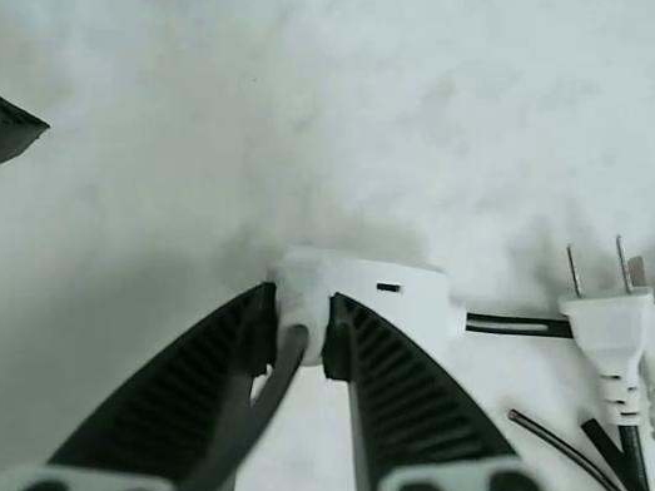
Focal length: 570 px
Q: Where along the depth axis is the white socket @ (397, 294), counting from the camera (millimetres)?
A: 149 mm
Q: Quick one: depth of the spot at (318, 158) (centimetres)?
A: 17.6 cm
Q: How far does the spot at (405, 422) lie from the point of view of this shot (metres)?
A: 0.093 m
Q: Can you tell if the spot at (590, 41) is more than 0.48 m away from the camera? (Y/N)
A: N
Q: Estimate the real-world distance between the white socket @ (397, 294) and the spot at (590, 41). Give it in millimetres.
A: 115 mm
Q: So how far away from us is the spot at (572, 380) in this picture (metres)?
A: 0.174 m
